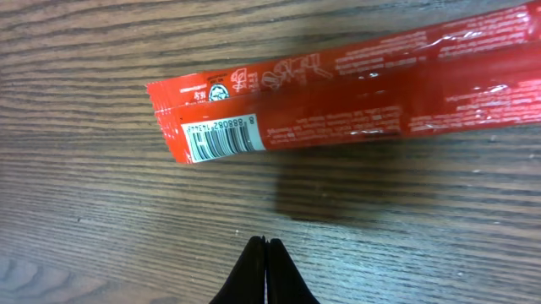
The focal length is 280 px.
**Camera-to-slim red stick packet range? Round it. Write numbers in words.**
Seven centimetres

**How far away does the small barcode sit from the point where this was shot? Round it. Write numbers in words.**
Ten centimetres

**Measure how far the small barcode at [222, 138] and the slim red stick packet at [442, 78] are from each other. Round it. Write numbers in words.**
Seven centimetres

**check: width of the small barcode < 3 centimetres? Return a boolean.**
True

